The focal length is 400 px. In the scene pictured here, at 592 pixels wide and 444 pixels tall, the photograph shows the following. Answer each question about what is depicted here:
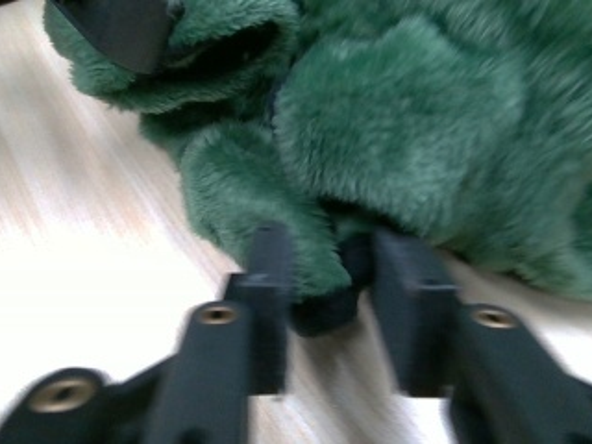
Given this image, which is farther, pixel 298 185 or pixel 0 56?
pixel 0 56

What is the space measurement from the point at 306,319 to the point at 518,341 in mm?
41

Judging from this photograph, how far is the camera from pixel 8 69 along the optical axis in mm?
206

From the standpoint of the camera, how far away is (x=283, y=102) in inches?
3.68

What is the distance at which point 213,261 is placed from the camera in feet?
0.430

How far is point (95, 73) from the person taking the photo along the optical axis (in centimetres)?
12.0

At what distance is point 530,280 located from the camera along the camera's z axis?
0.109 m

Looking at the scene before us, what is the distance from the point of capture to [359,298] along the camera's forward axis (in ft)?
0.328

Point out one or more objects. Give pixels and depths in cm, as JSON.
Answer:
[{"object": "fleece", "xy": [457, 121], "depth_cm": 9.9}]

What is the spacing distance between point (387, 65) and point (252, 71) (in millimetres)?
35

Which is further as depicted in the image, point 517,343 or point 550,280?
point 550,280

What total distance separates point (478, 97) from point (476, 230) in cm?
3.3

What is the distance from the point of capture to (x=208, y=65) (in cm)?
10.0

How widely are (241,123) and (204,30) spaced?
0.097 feet

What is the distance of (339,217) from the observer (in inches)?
3.72

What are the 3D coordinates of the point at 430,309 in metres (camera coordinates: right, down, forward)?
(0.024, 0.016, 0.073)

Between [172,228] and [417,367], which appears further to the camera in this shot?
[172,228]

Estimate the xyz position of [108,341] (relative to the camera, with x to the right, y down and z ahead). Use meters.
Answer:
(-0.056, 0.036, 0.118)
